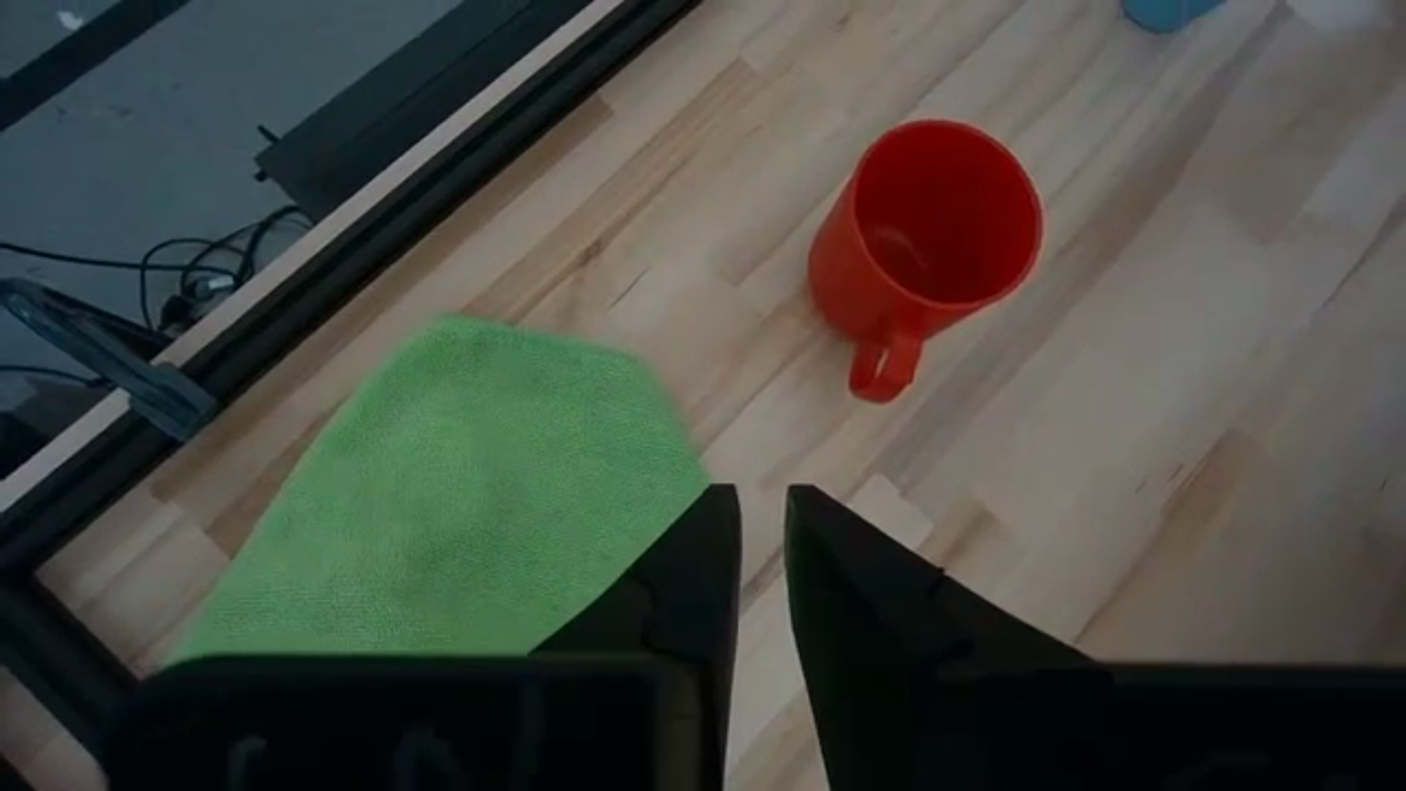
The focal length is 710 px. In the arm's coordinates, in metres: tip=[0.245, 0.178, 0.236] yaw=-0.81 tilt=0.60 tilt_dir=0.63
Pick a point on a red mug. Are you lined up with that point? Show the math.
Red mug: at (925, 249)
Going straight down, the gripper lands at: (684, 565)
Error right in the picture ≈ 0.125 m
Error up in the picture ≈ 0.164 m
Picture right, in the arm's axes = (cos(yaw), sin(yaw)) = (cos(-0.81), sin(-0.81)) = (0.689, -0.724)
Picture up, in the arm's axes = (-sin(yaw), cos(yaw)) = (0.724, 0.689)
Move = error right · picture right + error up · picture up = 0.125 · (0.689, -0.724) + 0.164 · (0.724, 0.689) = (0.205, 0.022) m
New position = tip + move = (0.245, 0.178) + (0.205, 0.022) = (0.450, 0.200) m
Length of the move = √(0.205² + 0.022²) = 0.206 m
Lined up (within 0.02 m)? 0.206 ≥ 0.02, so no
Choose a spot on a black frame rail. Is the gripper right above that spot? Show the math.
Black frame rail: at (60, 660)
Going straight down, the gripper lands at: (684, 565)
Error right in the picture ≈ -0.263 m
Error up in the picture ≈ -0.041 m
Picture right, in the arm's axes = (cos(yaw), sin(yaw)) = (cos(-0.81), sin(-0.81)) = (0.689, -0.724)
Picture up, in the arm's axes = (-sin(yaw), cos(yaw)) = (0.724, 0.689)
Move = error right · picture right + error up · picture up = -0.263 · (0.689, -0.724) + (-0.041) · (0.724, 0.689) = (-0.211, 0.162) m
New position = tip + move = (0.245, 0.178) + (-0.211, 0.162) = (0.034, 0.340) m
Length of the move = √((-0.211)² + 0.162²) = 0.266 m
Lined up (within 0.02 m)? 0.266 ≥ 0.02, so no
